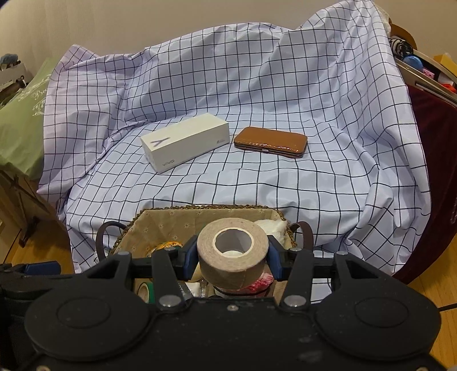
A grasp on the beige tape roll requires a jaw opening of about 4 centimetres.
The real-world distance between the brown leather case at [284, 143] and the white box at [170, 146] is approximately 23 centimetres.
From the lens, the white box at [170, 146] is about 40 centimetres away.
